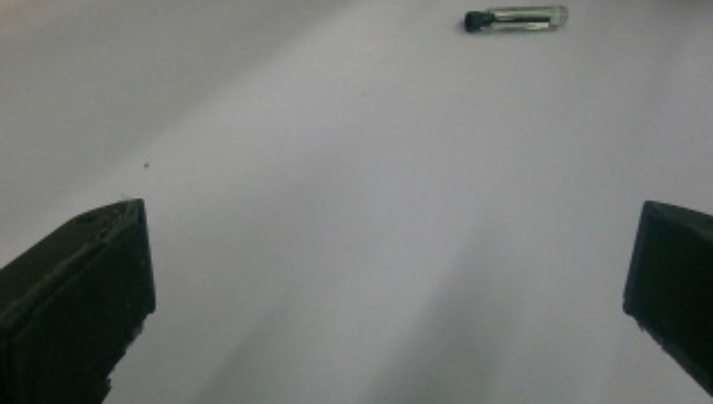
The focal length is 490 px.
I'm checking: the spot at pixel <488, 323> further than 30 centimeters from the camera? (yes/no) No.
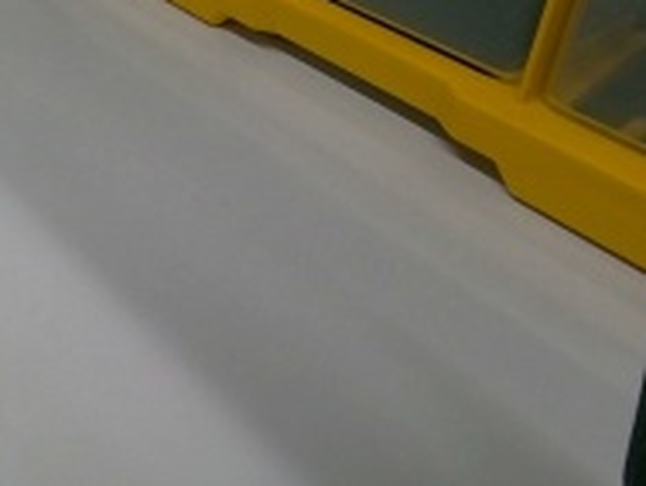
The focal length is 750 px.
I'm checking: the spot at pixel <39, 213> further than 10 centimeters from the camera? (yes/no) Yes.
